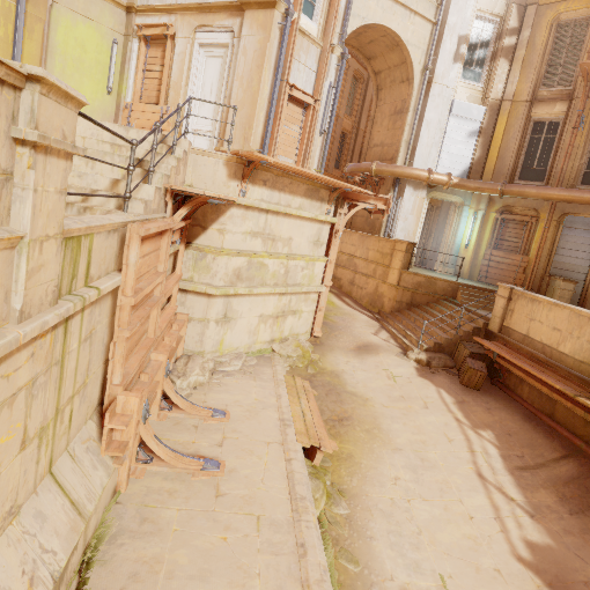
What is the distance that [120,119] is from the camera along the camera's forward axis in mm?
12467

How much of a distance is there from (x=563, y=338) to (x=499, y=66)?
12642 mm

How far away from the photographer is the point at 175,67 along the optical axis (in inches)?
451

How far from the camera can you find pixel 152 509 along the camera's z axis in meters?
4.95

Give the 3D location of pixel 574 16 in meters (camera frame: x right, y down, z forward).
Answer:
(11.19, -11.16, 14.09)

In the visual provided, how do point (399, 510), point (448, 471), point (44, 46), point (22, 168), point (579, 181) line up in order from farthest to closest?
point (579, 181), point (44, 46), point (448, 471), point (399, 510), point (22, 168)

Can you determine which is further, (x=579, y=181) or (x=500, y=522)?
(x=579, y=181)

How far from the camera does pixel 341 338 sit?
12.6 meters

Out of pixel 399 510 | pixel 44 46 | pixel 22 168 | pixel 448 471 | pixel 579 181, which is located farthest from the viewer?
pixel 579 181

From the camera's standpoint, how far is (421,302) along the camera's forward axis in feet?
49.4

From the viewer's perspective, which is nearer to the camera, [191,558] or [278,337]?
[191,558]

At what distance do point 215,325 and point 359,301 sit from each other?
931 cm

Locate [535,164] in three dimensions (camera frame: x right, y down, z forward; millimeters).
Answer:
(10240, -5589, 15478)

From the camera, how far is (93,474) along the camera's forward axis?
440cm

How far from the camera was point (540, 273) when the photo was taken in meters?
15.2

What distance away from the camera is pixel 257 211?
9.13 meters

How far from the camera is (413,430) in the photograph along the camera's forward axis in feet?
29.1

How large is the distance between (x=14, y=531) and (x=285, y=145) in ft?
37.0

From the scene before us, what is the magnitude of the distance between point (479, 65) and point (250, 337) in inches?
615

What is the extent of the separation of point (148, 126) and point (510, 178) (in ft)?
48.8

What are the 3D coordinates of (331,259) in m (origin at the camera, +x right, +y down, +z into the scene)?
(1.16, -1.15, 11.70)

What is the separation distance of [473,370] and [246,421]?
6840mm

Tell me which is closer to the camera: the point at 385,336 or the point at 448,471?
the point at 448,471
